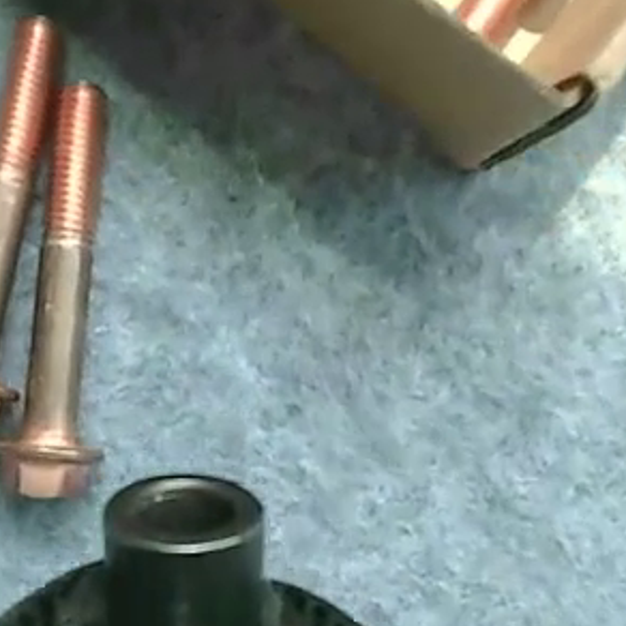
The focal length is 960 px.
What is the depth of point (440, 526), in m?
0.192
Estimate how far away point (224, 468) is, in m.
0.188
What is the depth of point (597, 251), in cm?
19.1
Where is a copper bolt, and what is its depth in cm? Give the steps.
Position in the image: (48, 464)
Endpoints: (49, 498), (54, 136)
Size in the image = √((54 - 49)² + (498 - 136)²) = 362 px
Physical size ≈ 6.6 cm
Depth = focal length × physical size / size in the image = 960 × 6.6 / 362 = 17.5 cm
